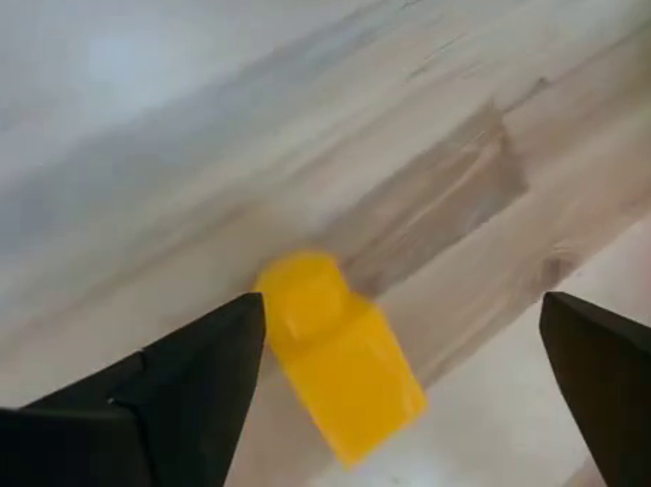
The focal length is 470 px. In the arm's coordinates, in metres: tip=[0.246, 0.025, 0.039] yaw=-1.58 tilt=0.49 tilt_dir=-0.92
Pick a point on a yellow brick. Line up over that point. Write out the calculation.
Yellow brick: pixel (336, 352)
Where the gripper would land: (363, 292)
Error right in the image ≈ -0.010 m
Error up in the image ≈ -0.015 m
Image right, in the arm's axes = (cos(yaw), sin(yaw)) = (cos(-1.58), sin(-1.58)) = (-0.009, -1.000)
Image up, in the arm's axes = (-sin(yaw), cos(yaw)) = (1.000, -0.009)
Move = error right × image right + error up × image up = -0.010 × (-0.009, -1.000) + (-0.015) × (1.000, -0.009) = (-0.015, 0.010) m
New position = tip + move = (0.246, 0.025) + (-0.015, 0.010) = (0.231, 0.035) m
Length of the move = √((-0.015)² + 0.010²) = 0.018 m
Lined up to begin with (within 0.02 m)? 0.018 < 0.02, so yes
